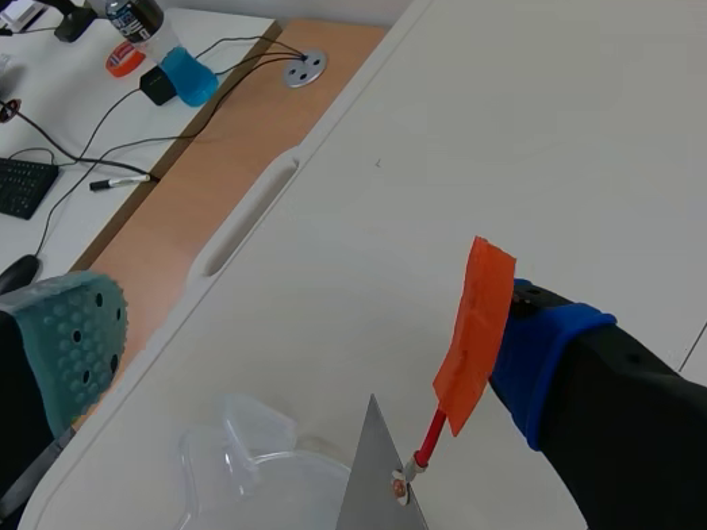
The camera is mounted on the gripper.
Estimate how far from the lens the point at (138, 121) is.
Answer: Roughly 0.928 meters
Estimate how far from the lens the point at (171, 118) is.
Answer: Roughly 0.885 meters
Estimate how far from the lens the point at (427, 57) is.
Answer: Roughly 0.371 meters
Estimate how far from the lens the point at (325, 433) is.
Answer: Roughly 0.267 meters
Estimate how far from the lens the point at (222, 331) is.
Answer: Roughly 0.326 meters
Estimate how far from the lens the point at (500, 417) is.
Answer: Roughly 0.237 meters
